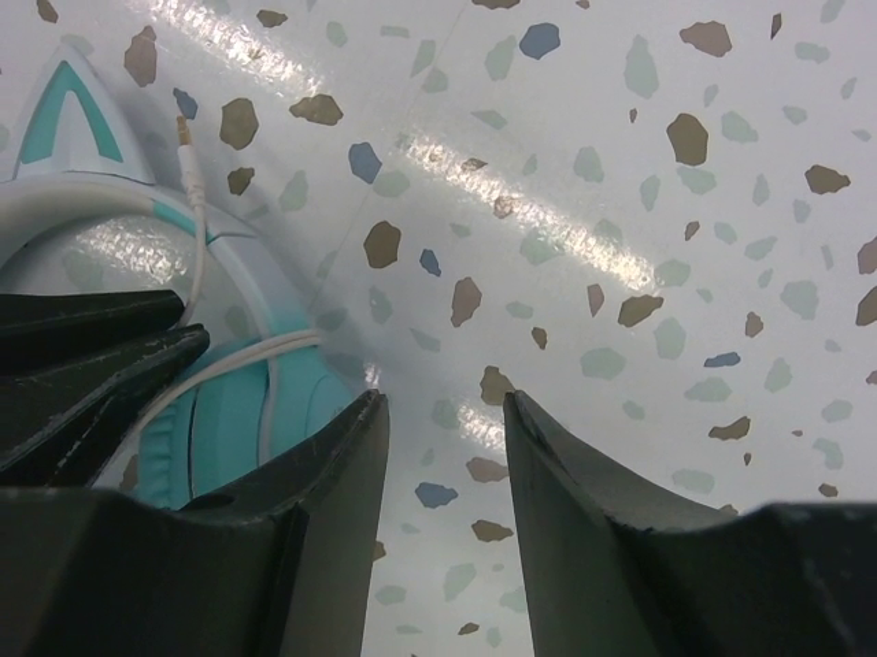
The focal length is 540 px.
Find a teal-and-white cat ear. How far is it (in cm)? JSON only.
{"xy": [71, 129], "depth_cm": 17.7}
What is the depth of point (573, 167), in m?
0.215
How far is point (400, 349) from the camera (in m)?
0.228
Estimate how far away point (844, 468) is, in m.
0.252
